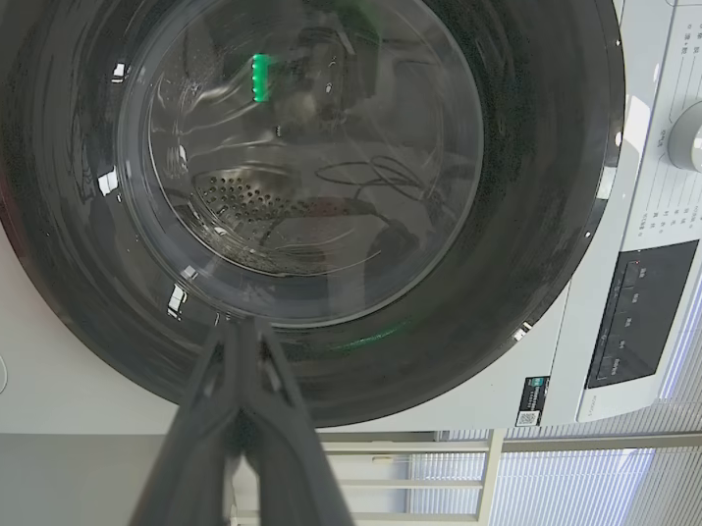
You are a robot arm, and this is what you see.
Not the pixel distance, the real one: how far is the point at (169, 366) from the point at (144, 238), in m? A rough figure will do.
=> Approximately 0.12 m
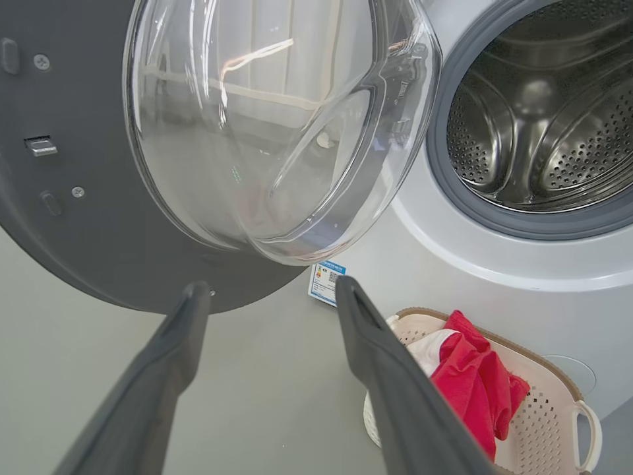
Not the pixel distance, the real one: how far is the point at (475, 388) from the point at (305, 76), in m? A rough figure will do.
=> Approximately 0.43 m
